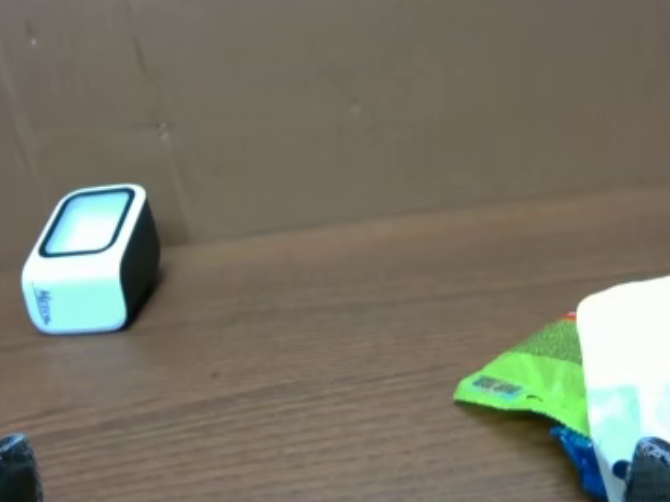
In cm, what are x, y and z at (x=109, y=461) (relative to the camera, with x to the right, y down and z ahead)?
(-13.8, 12.8, 36.7)

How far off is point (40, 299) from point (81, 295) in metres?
0.038

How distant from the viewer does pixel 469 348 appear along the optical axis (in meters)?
0.416

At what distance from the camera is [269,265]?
1.885 ft

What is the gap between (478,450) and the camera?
0.332 metres

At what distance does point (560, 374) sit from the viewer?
332 mm

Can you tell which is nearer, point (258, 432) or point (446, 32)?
point (258, 432)

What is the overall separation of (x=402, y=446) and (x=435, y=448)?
19 mm

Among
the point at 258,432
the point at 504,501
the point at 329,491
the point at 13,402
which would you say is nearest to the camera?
the point at 504,501

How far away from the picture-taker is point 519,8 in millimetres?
545

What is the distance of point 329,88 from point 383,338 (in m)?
0.262

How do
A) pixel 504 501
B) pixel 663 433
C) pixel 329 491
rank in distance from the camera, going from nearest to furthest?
pixel 663 433
pixel 504 501
pixel 329 491

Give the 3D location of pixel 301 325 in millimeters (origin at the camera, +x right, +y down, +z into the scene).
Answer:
(-26, 58, 474)

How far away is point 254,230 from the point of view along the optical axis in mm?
648

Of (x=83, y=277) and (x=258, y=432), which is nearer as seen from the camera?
(x=258, y=432)

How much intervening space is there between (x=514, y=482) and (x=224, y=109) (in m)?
0.431

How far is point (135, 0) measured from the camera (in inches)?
21.66

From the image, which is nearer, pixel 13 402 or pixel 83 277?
pixel 13 402

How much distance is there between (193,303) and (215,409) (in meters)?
0.153

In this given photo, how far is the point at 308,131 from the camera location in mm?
600

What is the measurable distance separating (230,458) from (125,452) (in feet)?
0.231

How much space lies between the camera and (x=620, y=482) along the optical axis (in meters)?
0.246

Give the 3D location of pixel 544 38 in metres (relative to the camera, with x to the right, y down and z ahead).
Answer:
(0.192, -0.196, 0.555)
